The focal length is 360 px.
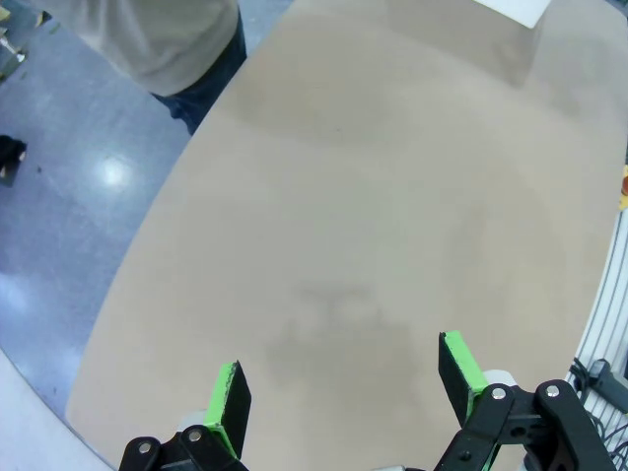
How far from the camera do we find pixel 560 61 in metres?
0.45

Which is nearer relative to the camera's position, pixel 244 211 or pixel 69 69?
pixel 244 211

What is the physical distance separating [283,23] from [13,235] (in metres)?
2.01

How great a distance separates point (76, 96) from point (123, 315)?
1.91m

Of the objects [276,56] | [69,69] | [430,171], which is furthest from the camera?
[69,69]

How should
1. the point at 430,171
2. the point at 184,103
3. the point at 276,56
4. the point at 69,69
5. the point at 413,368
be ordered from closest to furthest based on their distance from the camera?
the point at 413,368 < the point at 430,171 < the point at 276,56 < the point at 184,103 < the point at 69,69

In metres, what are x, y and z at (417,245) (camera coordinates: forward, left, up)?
(0.417, -0.124, -0.012)

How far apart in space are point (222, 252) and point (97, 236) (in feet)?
4.45

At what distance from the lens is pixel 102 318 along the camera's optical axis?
439 millimetres

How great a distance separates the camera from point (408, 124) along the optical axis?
17.61 inches

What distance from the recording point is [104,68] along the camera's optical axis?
1667 millimetres

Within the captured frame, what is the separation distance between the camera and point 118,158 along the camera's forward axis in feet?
4.99

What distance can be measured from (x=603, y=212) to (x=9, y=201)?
2.56 m

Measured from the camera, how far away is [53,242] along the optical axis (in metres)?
1.49

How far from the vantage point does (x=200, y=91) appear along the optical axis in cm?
64.8

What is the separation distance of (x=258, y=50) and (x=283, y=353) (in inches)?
17.07

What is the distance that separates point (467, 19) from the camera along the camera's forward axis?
0.47 metres

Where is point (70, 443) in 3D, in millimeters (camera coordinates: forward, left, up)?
(1262, 1215, -1029)

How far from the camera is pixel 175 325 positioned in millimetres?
426

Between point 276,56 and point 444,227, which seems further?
point 276,56

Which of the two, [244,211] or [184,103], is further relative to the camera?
[184,103]

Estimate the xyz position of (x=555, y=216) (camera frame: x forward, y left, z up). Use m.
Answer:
(0.405, -0.324, 0.027)

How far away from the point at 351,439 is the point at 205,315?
0.772 ft
